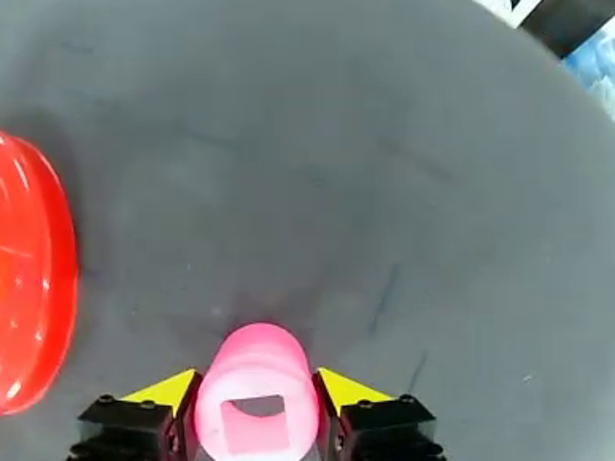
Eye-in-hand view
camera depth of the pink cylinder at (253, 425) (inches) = 3
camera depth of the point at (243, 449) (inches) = 3
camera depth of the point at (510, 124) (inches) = 7
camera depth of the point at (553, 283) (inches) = 7
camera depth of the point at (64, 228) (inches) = 5
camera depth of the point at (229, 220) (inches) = 6
